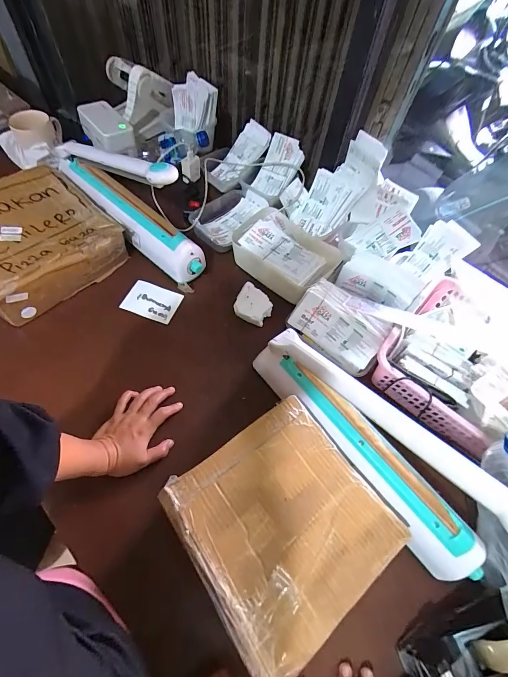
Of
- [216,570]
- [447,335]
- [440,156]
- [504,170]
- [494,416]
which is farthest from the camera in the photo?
[440,156]

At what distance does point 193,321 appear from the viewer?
2.084ft

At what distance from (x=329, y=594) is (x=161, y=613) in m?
0.208

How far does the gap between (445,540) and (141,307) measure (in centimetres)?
60.5

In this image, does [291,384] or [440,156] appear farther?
[440,156]

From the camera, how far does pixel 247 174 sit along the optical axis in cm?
78.6

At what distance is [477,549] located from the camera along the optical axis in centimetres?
41.2

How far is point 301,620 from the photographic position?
36.6 cm

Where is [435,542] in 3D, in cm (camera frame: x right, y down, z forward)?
(23.4, 26.3, 42.8)

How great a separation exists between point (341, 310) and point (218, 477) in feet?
1.108

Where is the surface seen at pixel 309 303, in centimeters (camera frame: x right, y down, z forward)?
(9.8, -6.3, 58.6)

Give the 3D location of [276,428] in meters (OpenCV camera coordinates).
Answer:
(0.032, 0.127, 0.470)

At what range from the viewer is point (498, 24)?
1293 millimetres

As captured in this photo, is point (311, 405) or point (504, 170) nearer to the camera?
point (311, 405)

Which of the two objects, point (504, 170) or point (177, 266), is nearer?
point (177, 266)

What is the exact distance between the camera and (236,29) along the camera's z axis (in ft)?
2.522

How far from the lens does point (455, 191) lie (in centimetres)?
130.0

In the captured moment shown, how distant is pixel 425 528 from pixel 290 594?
0.197 meters

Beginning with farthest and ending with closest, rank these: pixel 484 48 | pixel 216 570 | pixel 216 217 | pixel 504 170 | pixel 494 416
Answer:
pixel 484 48
pixel 504 170
pixel 216 217
pixel 494 416
pixel 216 570

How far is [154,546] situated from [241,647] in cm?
17.1

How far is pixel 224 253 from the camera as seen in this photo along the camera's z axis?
71.0 centimetres

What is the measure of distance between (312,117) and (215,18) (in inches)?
11.12

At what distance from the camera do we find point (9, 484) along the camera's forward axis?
295mm
